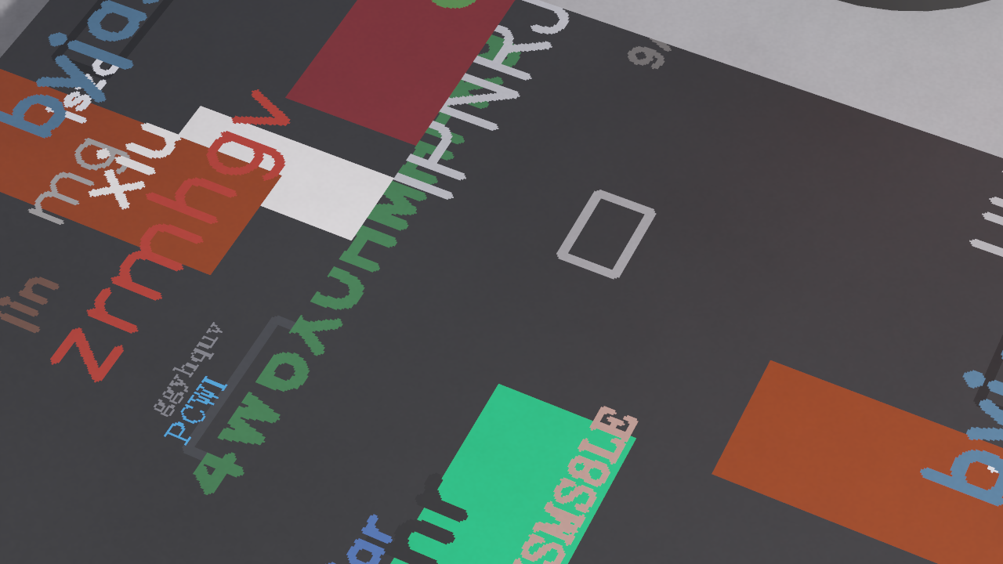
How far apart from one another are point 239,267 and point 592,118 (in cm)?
6.9

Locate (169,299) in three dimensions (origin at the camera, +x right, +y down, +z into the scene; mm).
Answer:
(-55, 3, 375)

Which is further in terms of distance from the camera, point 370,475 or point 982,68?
point 982,68

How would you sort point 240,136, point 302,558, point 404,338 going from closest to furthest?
point 302,558 < point 404,338 < point 240,136

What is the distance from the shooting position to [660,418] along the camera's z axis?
35.9 centimetres

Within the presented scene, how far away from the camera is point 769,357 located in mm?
366

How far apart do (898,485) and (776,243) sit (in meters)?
0.05

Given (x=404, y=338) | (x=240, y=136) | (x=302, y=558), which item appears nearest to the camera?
(x=302, y=558)

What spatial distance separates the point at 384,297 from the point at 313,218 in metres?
0.02

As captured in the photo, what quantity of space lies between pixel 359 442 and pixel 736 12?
0.409ft

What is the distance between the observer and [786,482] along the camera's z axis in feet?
1.15

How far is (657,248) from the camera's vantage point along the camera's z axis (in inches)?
14.98

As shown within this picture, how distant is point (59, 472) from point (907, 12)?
183 millimetres

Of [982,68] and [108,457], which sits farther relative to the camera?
[982,68]

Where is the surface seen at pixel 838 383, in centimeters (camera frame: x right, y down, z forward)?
(5.4, 1.6, 36.3)

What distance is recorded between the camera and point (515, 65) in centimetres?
40.7

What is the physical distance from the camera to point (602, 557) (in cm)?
34.4

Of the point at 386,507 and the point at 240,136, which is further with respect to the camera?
the point at 240,136

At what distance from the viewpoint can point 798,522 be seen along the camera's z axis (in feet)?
1.14

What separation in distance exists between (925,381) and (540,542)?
6.9 cm

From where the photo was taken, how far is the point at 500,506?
350 millimetres

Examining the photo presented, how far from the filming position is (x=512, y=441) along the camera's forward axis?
1.171ft

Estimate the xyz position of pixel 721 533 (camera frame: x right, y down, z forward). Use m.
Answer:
(0.034, 0.039, 0.346)
